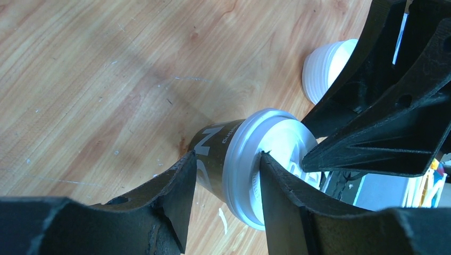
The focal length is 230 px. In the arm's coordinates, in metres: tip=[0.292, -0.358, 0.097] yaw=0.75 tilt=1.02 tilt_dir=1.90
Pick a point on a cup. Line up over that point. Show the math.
Cup: at (229, 143)
Going straight down, the gripper lands at: (227, 156)
Offset right in the image ~ 0.006 m
Offset up in the image ~ 0.008 m
Image right, in the arm's axes = (cos(yaw), sin(yaw)) = (cos(0.75), sin(0.75)) = (0.732, 0.682)
Image up, in the arm's axes = (-sin(yaw), cos(yaw)) = (-0.682, 0.732)
Move = offset right * image right + offset up * image up = 0.006 * (0.732, 0.682) + 0.008 * (-0.682, 0.732) = (-0.001, 0.010) m
Goal = tip + move = (0.292, -0.358) + (-0.001, 0.010) = (0.291, -0.348) m
Distance to move = sqrt((-0.001)**2 + 0.010**2) = 0.010 m
Lined up to begin with (within 0.02 m)? 0.010 < 0.02, so yes
